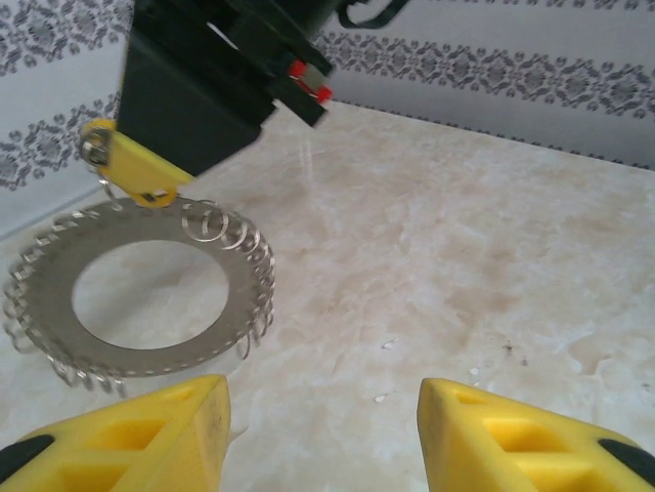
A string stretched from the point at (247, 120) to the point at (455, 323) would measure 28.2 cm.
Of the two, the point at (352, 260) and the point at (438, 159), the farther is the point at (438, 159).
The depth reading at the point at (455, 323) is 36.7 cm.
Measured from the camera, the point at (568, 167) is 55.1 cm away.
